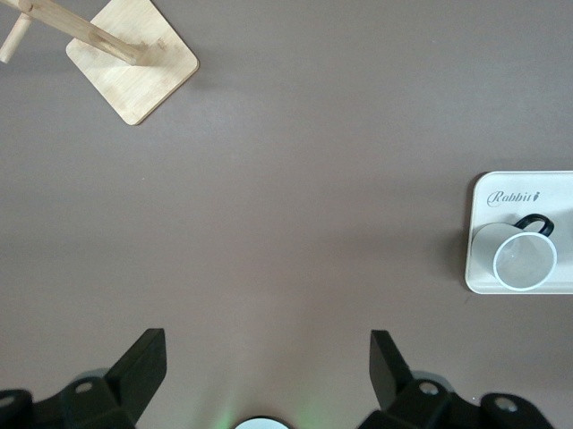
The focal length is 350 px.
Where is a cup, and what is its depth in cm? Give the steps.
Location: (520, 256)
Opposite edges: (509, 225), (525, 291)
Span in the image = √((525 − 509)² + (291 − 225)²) = 68 px
True span ≈ 10.6 cm
Distance = focal length × true span / span in the image = 350 × 10.6 / 68 = 54.6 cm
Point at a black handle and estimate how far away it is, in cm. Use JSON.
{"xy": [522, 223], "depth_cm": 58.9}
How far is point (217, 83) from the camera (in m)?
0.572
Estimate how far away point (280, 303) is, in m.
0.649
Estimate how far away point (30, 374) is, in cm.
69.8
